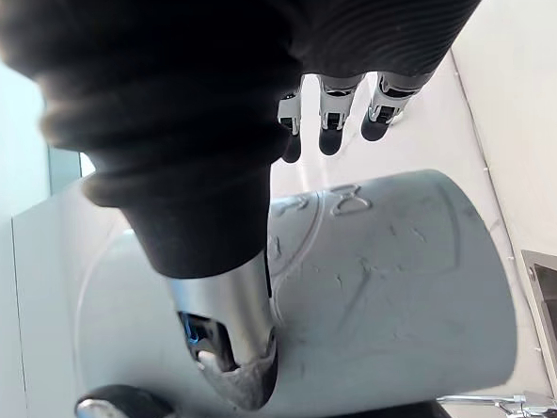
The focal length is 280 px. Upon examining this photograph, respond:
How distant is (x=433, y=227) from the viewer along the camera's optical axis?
90 millimetres

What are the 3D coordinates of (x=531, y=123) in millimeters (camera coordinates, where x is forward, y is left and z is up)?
(393, -335, 113)

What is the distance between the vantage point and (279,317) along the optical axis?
0.091 m

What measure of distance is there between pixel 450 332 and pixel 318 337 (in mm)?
38

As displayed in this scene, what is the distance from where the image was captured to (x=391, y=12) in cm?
6.6

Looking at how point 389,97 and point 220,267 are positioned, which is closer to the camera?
point 220,267

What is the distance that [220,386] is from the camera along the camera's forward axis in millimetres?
76

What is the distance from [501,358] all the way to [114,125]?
0.113m

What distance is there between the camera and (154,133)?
4.8 centimetres

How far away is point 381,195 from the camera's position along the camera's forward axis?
0.096 metres

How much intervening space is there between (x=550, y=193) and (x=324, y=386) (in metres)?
0.459

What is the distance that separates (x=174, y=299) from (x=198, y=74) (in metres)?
0.051

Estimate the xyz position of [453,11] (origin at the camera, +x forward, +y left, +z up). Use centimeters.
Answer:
(6.7, -3.9, 4.4)

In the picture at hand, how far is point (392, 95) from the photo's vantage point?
138 mm

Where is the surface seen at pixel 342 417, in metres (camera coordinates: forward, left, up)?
(0.095, -0.021, -0.071)

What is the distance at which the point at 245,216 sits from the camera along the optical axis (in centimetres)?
6.1

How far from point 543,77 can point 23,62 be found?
1.532 feet

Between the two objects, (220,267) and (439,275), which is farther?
(439,275)

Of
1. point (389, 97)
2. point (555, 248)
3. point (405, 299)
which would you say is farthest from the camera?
point (555, 248)

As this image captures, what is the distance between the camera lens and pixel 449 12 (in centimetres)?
6.7

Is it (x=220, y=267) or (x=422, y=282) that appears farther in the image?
(x=422, y=282)

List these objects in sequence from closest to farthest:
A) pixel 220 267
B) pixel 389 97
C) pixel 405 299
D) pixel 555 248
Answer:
pixel 220 267 → pixel 405 299 → pixel 389 97 → pixel 555 248
